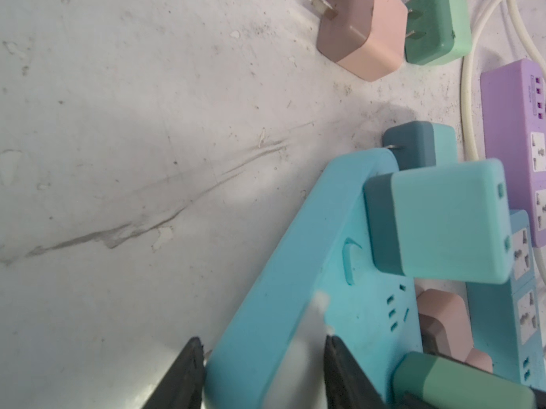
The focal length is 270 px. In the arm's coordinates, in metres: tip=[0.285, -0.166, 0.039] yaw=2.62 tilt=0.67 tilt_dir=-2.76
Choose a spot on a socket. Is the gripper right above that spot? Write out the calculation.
Socket: at (514, 102)
Going straight down, the gripper lands at: (265, 356)
Error right in the picture ≈ 0.261 m
Error up in the picture ≈ 0.141 m
Picture right, in the arm's axes = (cos(yaw), sin(yaw)) = (cos(2.62), sin(2.62)) = (-0.867, 0.498)
Picture up, in the arm's axes = (-sin(yaw), cos(yaw)) = (-0.498, -0.867)
Move = error right * picture right + error up * picture up = 0.261 * (-0.867, 0.498) + 0.141 * (-0.498, -0.867) = (-0.297, 0.008) m
Target = tip + move = (0.285, -0.166) + (-0.297, 0.008) = (-0.012, -0.158) m
Length of the move = sqrt((-0.297)^2 + 0.008^2) = 0.297 m
Lined up (within 0.02 m)? 0.297 >= 0.02, so no
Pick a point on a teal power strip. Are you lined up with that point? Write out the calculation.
Teal power strip: at (503, 307)
Going straight down, the gripper lands at: (265, 356)
Error right in the picture ≈ 0.224 m
Error up in the picture ≈ -0.022 m, ignoring height (the point only appears above the landing spot because of the viewpoint)
Picture right, in the arm's axes = (cos(yaw), sin(yaw)) = (cos(2.62), sin(2.62)) = (-0.867, 0.498)
Picture up, in the arm's axes = (-sin(yaw), cos(yaw)) = (-0.498, -0.867)
Move = error right * picture right + error up * picture up = 0.224 * (-0.867, 0.498) + (-0.022) * (-0.498, -0.867) = (-0.183, 0.131) m
Target = tip + move = (0.285, -0.166) + (-0.183, 0.131) = (0.102, -0.035) m
Length of the move = sqrt((-0.183)^2 + 0.131^2) = 0.225 m
Lined up (within 0.02 m)? 0.225 >= 0.02, so no
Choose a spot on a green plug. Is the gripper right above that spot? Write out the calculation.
Green plug: at (439, 40)
Going straight down, the gripper lands at: (265, 356)
Error right in the picture ≈ 0.141 m
Error up in the picture ≈ 0.157 m
Picture right, in the arm's axes = (cos(yaw), sin(yaw)) = (cos(2.62), sin(2.62)) = (-0.867, 0.498)
Picture up, in the arm's axes = (-sin(yaw), cos(yaw)) = (-0.498, -0.867)
Move = error right * picture right + error up * picture up = 0.141 * (-0.867, 0.498) + 0.157 * (-0.498, -0.867) = (-0.200, -0.066) m
Target = tip + move = (0.285, -0.166) + (-0.200, -0.066) = (0.085, -0.232) m
Length of the move = sqrt((-0.200)^2 + (-0.066)^2) = 0.211 m
Lined up (within 0.02 m)? 0.211 >= 0.02, so no
